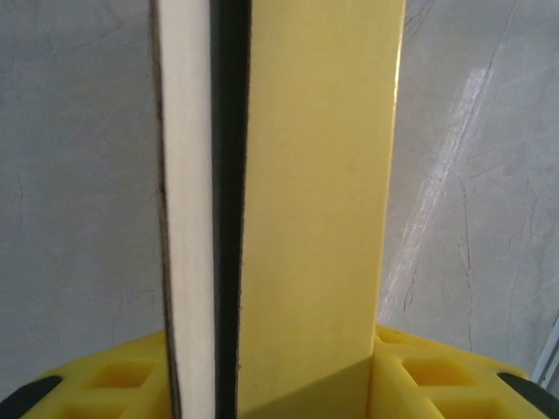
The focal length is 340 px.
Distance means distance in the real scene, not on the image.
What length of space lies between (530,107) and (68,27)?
0.849ft

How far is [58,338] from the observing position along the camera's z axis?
21.4 cm

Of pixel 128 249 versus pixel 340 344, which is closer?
pixel 340 344

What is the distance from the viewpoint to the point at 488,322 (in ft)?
0.684

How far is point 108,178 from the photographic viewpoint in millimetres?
198

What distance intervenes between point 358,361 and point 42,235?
20.9cm

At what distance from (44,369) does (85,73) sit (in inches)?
7.29

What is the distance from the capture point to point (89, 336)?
21.3cm

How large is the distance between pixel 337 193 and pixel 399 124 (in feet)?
0.494

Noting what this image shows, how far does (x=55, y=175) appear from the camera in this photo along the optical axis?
198mm

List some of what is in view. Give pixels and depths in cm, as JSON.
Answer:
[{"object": "yellow panel", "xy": [314, 175], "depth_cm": 6.0}]

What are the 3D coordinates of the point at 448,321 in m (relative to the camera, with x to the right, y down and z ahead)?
(0.107, 0.068, 0.209)

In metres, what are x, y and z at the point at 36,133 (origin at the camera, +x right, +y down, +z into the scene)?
(-0.137, -0.044, 0.195)

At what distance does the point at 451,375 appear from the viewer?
6.8 centimetres

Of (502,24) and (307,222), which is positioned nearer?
(307,222)

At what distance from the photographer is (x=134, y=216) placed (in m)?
0.201

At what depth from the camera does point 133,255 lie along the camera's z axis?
0.205m
